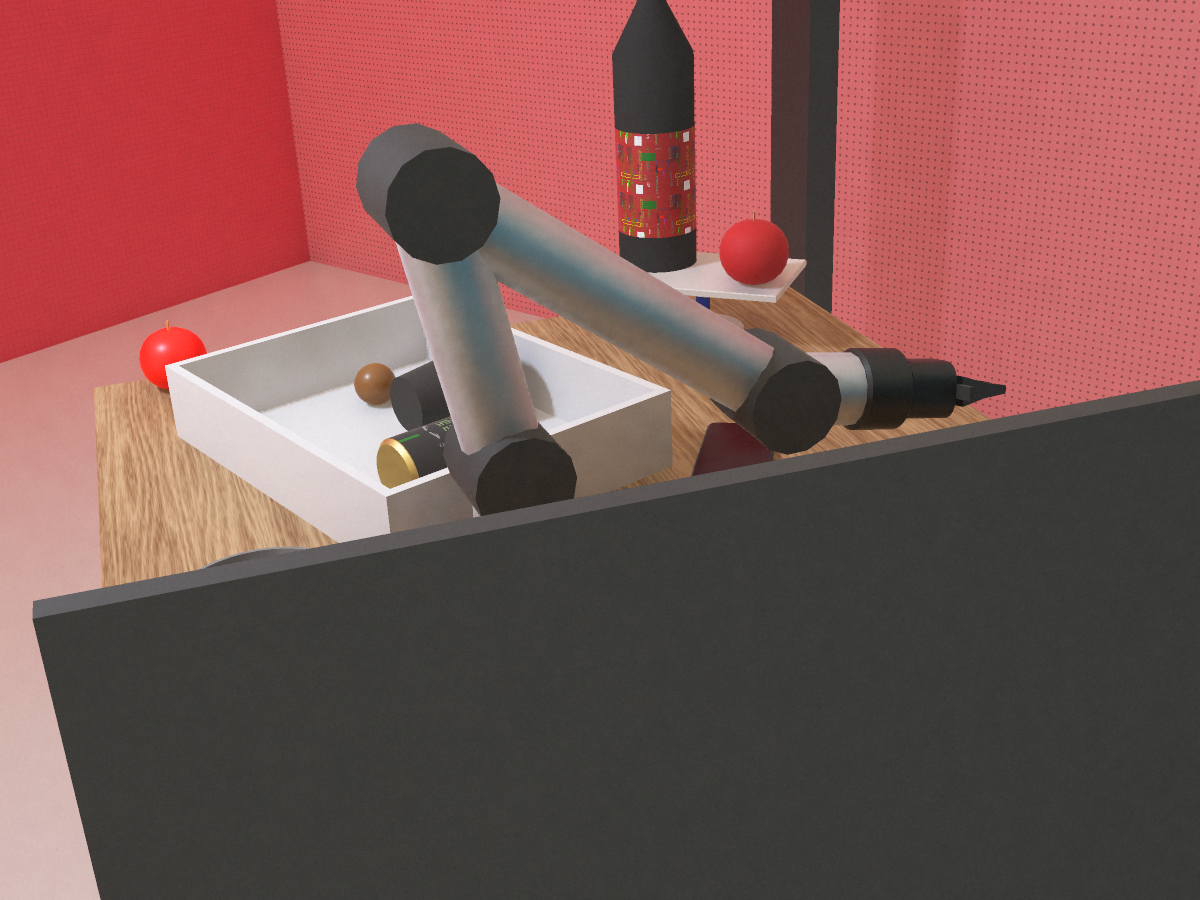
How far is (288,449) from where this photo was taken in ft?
4.02

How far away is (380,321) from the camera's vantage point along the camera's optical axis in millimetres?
1527

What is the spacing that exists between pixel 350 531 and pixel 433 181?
14.18 inches

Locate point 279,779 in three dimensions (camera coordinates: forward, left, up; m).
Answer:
(0.851, 0.191, -0.196)

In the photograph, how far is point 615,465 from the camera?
126.4 centimetres

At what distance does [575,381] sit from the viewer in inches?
54.08

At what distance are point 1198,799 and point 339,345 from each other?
3.016 ft

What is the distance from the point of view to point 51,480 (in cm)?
358.7

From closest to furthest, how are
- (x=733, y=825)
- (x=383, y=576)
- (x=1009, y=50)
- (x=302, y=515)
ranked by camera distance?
1. (x=383, y=576)
2. (x=733, y=825)
3. (x=302, y=515)
4. (x=1009, y=50)

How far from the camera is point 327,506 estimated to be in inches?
47.20

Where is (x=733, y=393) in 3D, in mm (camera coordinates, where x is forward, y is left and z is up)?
(1110, -104, 44)

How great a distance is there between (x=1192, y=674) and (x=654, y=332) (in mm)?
479

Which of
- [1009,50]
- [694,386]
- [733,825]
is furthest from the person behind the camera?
[1009,50]

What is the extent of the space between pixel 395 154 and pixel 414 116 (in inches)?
149.16

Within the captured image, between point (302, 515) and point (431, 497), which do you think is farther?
point (302, 515)

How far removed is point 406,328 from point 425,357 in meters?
0.04

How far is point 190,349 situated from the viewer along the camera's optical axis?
1.51 meters

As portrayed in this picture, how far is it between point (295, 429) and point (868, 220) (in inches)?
98.98

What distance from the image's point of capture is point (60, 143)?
4354 mm

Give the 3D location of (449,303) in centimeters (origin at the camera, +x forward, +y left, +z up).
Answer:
(98.2, 10.3, 10.1)

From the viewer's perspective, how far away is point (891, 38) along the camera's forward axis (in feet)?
11.29

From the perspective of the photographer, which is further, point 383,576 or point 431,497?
point 431,497

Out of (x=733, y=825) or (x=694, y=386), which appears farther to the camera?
(x=694, y=386)
